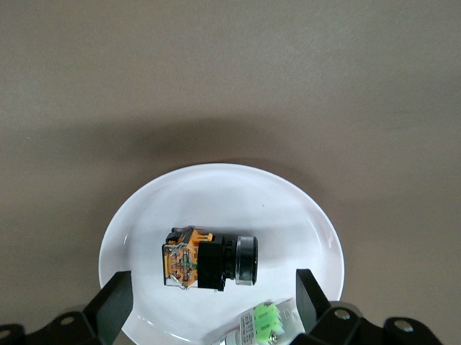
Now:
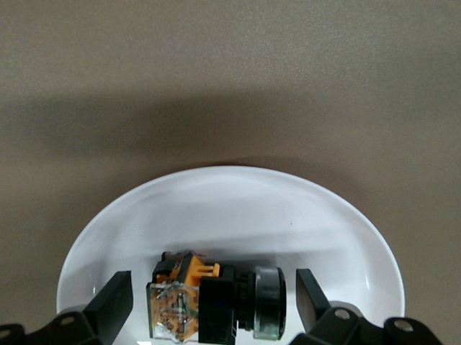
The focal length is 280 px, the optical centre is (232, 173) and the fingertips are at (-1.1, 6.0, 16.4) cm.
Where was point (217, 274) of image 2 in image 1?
[210, 240]
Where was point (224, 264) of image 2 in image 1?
[215, 234]
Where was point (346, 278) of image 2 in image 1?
[305, 246]
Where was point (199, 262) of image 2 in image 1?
[198, 233]
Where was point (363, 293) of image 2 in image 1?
[317, 257]
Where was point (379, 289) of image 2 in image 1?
[329, 254]
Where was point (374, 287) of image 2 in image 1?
[326, 253]
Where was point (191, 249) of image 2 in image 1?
[192, 224]
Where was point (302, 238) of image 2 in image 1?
[271, 216]
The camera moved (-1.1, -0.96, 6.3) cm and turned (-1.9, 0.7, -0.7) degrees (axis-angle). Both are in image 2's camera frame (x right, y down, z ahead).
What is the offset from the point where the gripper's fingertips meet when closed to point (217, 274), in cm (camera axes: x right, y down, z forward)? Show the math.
In image 1: (210, 240)
Lens distortion: small
With the camera's turn undone = (210, 240) rotated by (1.9, -0.7, 0.7) degrees = (206, 230)
Shift in y = 230 − 274 = -44 px
Pixels from centre = 230 − 173 = 57 px
Depth = (focal length × move down − pixels from centre × move ahead) / shift = (280 × (-0.96) − 57 × 6.3) / (-44) = (-268.8 − 359.1) / (-44) = -627.9 / (-44) = 14.3 cm
Right of the camera = (x − centre x) × depth / focal length = (217 − 232) × 14.3 / 280 = -0.8 cm
Down from the camera = (y − centre y) × depth / focal length = (274 − 173) × 14.3 / 280 = 5.2 cm
Offset = (right, down, depth) − fingertips = (-0.8, 5.2, 14.3) − (-1.1, 6.0, 16.4) = (0.3, -0.8, -2.1) cm
Is that point where the fingertips would close? yes
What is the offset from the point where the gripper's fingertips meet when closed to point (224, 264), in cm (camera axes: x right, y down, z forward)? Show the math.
In image 1: (215, 234)
Lens distortion: small
With the camera's turn undone = (215, 234) rotated by (1.9, -0.7, 0.7) degrees = (211, 224)
Shift in y = 224 − 264 = -40 px
Pixels from centre = 224 − 173 = 51 px
Depth = (focal length × move down − pixels from centre × move ahead) / shift = (280 × (-0.96) − 51 × 6.3) / (-40) = (-268.8 − 321.3) / (-40) = -590.1 / (-40) = 14.8 cm
Right of the camera = (x − centre x) × depth / focal length = (224 − 232) × 14.8 / 280 = -0.4 cm
Down from the camera = (y − centre y) × depth / focal length = (264 − 173) × 14.8 / 280 = 4.8 cm
Offset = (right, down, depth) − fingertips = (-0.4, 4.8, 14.8) − (-1.1, 6.0, 16.4) = (0.7, -1.2, -1.6) cm
Is that point where the fingertips would close? maybe
